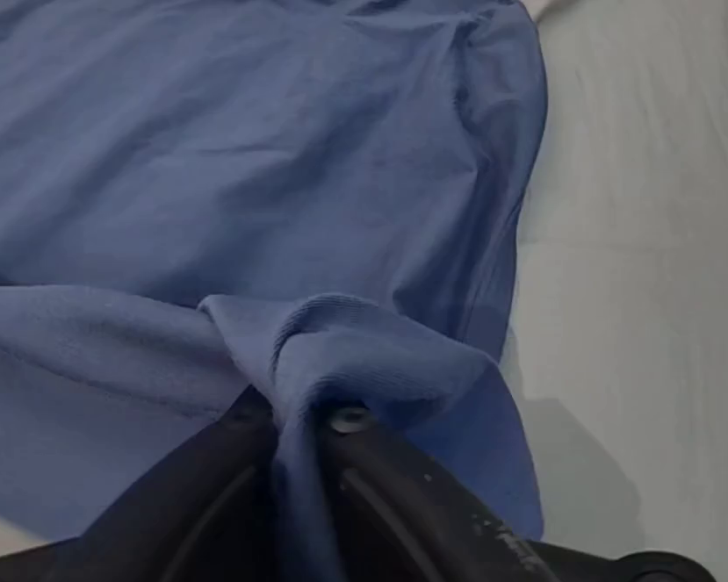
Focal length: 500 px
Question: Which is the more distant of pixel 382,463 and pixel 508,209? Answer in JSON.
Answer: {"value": "pixel 508,209"}

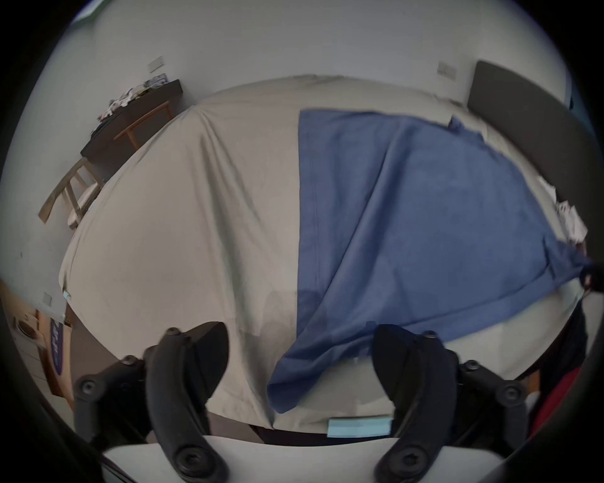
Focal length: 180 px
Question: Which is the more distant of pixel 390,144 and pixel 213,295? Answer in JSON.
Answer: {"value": "pixel 390,144"}

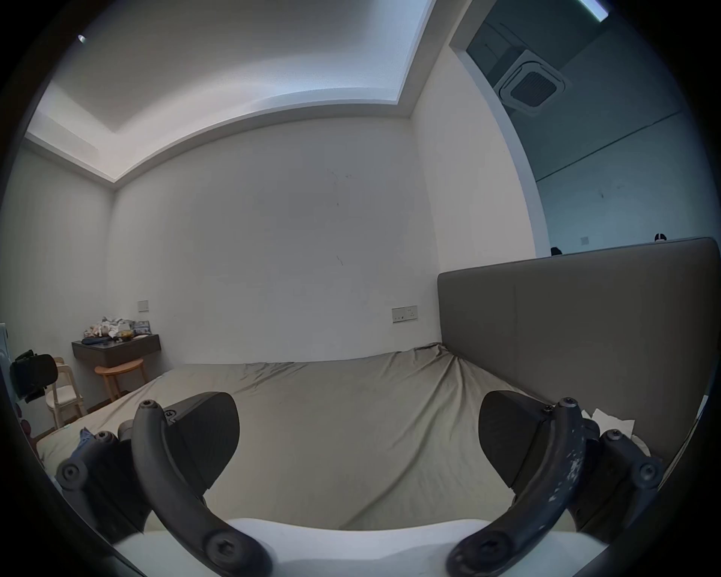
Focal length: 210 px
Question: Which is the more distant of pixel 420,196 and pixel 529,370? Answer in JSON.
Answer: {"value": "pixel 420,196"}

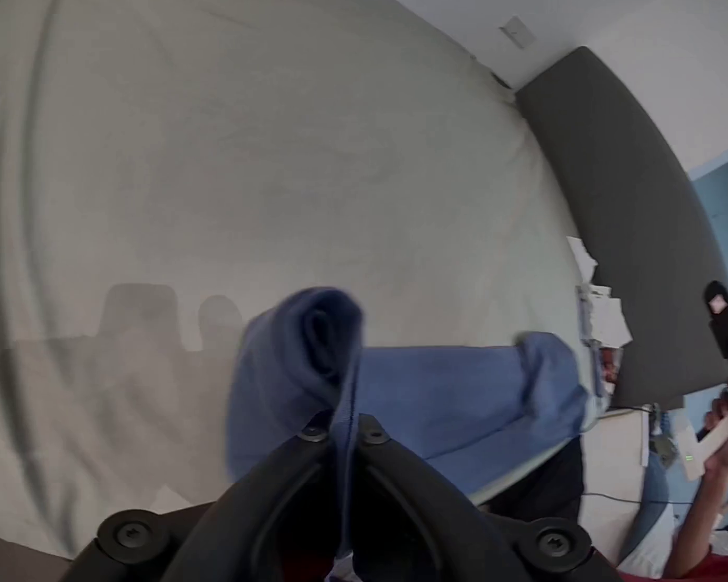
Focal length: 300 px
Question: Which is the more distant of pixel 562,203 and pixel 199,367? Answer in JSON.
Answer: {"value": "pixel 562,203"}

